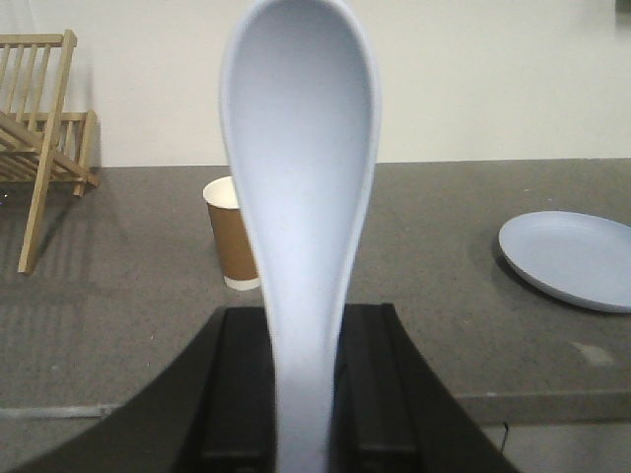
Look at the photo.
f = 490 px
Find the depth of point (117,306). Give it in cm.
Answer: approx. 60.7cm
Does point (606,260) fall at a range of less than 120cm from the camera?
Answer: yes
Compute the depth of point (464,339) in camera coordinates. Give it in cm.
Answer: approx. 55.6cm
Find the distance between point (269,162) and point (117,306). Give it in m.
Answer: approx. 0.552m
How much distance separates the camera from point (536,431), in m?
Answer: approx. 0.513m
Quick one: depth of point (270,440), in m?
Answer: approx. 0.077m
